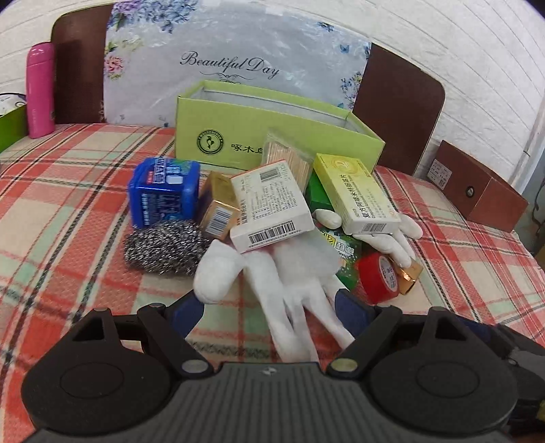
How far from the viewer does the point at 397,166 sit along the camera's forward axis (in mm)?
508

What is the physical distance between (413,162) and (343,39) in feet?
1.036

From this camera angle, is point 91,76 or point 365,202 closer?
point 365,202

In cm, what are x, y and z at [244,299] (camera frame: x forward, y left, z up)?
(18.6, 1.9, -5.1)

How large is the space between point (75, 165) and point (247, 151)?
0.239 metres

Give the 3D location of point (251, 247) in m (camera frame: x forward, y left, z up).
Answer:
(0.201, 0.014, -0.014)

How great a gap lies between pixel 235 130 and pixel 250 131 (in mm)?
19

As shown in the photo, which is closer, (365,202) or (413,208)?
(365,202)

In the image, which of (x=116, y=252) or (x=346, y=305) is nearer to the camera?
(x=346, y=305)

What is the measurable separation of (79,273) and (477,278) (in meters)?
0.488

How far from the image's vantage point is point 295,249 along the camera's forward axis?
197 millimetres

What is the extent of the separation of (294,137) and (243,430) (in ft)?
1.006

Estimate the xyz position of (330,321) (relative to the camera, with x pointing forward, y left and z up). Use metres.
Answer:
(0.162, -0.042, -0.062)

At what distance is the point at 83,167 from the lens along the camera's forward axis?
0.262m

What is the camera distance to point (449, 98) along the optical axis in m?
0.420

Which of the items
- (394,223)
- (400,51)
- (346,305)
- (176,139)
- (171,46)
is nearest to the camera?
(346,305)

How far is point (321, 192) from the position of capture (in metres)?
0.279

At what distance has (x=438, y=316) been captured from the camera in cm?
7.6

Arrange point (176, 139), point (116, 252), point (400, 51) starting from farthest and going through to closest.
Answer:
point (400, 51) > point (176, 139) > point (116, 252)

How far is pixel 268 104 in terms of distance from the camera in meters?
0.409

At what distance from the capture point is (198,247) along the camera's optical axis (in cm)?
18.2

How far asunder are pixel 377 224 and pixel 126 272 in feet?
0.762

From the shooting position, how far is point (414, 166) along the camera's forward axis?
50.8cm
